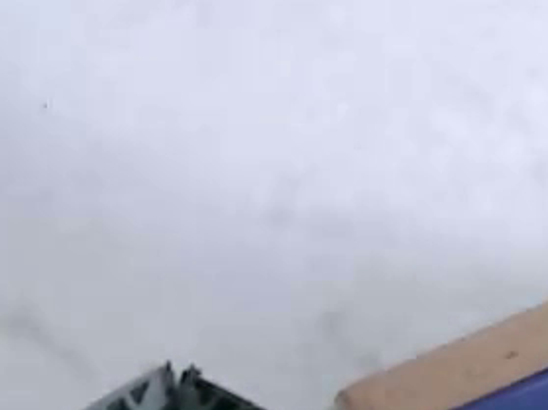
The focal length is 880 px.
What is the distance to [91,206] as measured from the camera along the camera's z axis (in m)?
0.163

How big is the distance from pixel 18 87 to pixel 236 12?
4.7 cm

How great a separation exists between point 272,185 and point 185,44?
0.117 ft

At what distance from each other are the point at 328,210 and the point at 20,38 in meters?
0.071

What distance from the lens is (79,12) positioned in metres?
0.181

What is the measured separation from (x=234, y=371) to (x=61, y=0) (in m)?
0.085

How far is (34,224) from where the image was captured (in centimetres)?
16.1

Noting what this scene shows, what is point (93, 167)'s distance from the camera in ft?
0.547

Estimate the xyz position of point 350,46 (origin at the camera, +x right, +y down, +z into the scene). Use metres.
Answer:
(0.015, -0.032, 0.182)

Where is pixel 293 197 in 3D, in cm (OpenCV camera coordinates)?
(0.4, -0.1, 16.7)

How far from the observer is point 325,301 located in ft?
0.522

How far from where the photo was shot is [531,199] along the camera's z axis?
170mm

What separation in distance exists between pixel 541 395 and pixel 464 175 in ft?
0.142

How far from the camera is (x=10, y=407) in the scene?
14.8cm

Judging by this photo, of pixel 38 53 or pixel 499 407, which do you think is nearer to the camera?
pixel 499 407

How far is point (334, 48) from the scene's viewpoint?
0.181 m

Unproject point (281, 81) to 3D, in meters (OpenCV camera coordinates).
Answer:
(0.002, -0.025, 0.177)

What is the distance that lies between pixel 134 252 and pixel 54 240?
0.049 ft

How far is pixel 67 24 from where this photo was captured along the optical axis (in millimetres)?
179

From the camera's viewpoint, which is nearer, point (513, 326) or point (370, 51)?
point (513, 326)
